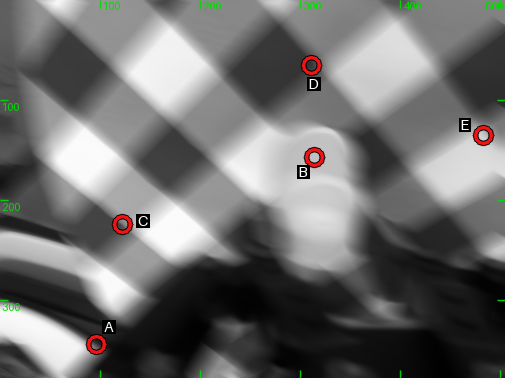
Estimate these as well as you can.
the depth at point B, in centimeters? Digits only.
16.9
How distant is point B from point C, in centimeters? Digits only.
18.0
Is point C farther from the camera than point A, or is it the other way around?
point A
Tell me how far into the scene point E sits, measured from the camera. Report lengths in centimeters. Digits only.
23.7
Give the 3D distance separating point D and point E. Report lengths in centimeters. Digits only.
11.3
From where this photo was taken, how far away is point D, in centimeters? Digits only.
22.6
